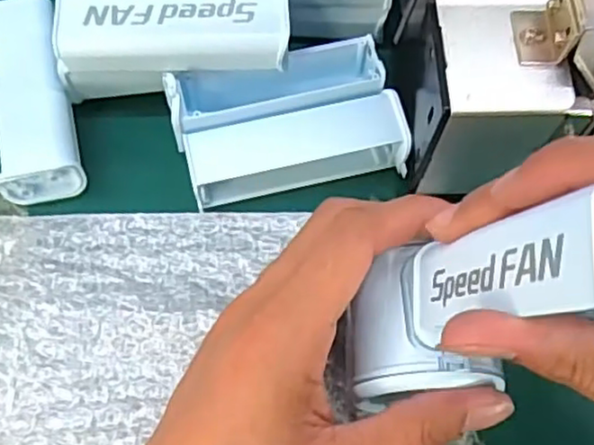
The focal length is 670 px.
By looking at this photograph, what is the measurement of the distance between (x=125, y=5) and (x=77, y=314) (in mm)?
136

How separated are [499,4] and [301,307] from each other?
0.482 feet

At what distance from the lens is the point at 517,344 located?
0.568 feet

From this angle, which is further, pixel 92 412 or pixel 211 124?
pixel 211 124

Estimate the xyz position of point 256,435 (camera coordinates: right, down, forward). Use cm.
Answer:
(-1.3, 6.7, 21.1)

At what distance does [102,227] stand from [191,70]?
0.273 ft

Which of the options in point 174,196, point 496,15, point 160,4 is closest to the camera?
point 496,15

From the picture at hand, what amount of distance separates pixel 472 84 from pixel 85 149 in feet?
0.604

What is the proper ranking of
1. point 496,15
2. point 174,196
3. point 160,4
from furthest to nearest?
1. point 174,196
2. point 160,4
3. point 496,15

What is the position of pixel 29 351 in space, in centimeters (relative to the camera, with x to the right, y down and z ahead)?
(-11.3, 5.4, 28.5)

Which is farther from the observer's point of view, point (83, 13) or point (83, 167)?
point (83, 167)

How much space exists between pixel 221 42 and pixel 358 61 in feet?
0.247

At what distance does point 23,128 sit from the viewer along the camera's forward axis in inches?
11.99

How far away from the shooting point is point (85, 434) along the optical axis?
27.3 cm

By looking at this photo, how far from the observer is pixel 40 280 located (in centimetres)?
29.7

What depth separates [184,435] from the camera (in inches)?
8.92

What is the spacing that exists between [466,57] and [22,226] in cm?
20.8

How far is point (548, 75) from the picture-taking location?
254 mm

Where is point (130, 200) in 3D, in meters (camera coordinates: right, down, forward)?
(-0.079, -0.010, 0.321)

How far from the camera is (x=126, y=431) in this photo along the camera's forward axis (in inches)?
10.80

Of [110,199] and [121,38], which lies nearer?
[121,38]

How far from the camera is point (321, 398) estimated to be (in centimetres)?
22.7

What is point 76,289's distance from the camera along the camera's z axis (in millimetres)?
296
